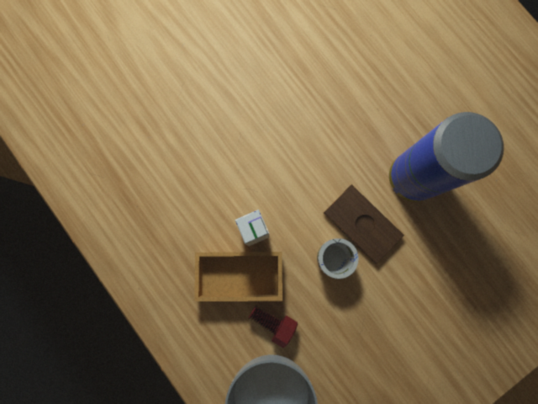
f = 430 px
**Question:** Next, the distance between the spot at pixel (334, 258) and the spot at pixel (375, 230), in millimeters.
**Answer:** about 51 mm

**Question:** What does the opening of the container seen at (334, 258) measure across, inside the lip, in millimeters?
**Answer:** about 30 mm

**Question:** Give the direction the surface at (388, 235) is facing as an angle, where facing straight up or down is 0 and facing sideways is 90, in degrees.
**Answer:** about 0 degrees

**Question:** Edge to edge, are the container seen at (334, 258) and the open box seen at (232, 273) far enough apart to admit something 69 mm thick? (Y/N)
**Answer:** N

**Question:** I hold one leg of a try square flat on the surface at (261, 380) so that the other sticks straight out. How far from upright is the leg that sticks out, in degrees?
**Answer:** about 0 degrees

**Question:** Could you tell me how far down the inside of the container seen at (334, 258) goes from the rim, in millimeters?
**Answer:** about 33 mm

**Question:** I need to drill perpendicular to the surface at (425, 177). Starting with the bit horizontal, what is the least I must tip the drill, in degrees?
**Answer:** about 0 degrees

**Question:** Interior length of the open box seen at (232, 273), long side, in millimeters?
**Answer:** about 77 mm

